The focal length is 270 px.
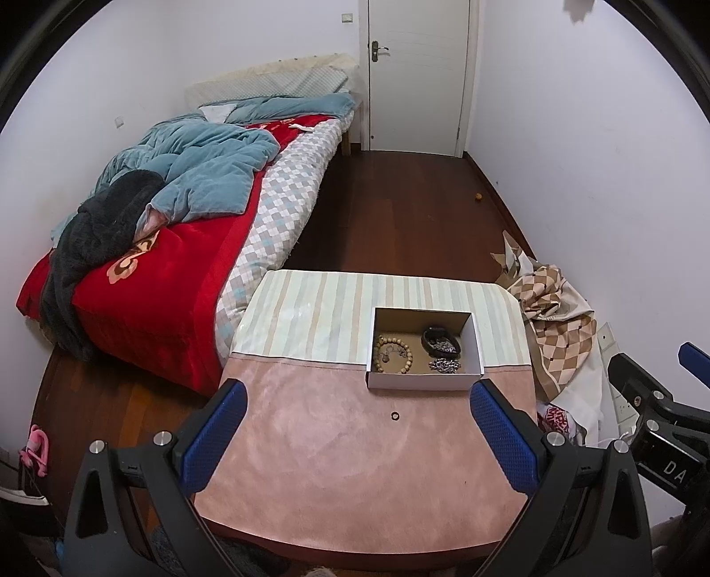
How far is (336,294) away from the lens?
0.573 m

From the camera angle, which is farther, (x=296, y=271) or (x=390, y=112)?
(x=390, y=112)

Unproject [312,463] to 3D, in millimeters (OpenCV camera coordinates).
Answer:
(-69, 250, 362)

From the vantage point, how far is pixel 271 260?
2.155 feet

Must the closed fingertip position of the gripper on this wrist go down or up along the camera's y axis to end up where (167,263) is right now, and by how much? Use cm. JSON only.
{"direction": "up", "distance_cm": 12.9}

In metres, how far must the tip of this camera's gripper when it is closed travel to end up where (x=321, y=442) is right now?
0.321

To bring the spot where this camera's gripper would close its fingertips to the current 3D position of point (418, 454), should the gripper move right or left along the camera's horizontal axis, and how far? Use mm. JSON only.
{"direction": "right", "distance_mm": 96}

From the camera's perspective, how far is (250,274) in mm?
588

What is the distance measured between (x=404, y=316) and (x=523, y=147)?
1418 millimetres

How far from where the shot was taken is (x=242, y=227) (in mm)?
663

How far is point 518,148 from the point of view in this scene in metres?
1.197

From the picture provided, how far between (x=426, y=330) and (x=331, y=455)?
0.270 m

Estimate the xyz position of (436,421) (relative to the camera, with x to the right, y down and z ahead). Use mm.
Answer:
(129, 197, 401)

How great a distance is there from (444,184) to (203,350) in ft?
6.149

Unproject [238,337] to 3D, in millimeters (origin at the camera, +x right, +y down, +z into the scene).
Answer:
(-236, 73, 505)

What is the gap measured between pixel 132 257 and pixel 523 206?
5.911ft

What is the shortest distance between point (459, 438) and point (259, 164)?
0.972 metres

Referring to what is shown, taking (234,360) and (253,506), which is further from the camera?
(234,360)

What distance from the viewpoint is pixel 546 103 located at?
31.57 inches

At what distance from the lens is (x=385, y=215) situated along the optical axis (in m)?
1.526

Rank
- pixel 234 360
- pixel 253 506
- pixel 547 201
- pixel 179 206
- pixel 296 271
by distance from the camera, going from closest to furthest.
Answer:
pixel 253 506 → pixel 234 360 → pixel 296 271 → pixel 179 206 → pixel 547 201

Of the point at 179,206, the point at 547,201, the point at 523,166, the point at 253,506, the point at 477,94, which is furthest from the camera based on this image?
the point at 477,94

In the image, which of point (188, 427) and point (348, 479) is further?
point (348, 479)

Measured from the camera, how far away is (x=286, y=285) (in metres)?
0.589

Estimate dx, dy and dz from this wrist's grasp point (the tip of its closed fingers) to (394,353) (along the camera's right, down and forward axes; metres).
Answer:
(0.068, 0.060, 0.351)

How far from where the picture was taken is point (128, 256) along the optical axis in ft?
2.005

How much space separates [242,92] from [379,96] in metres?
1.162
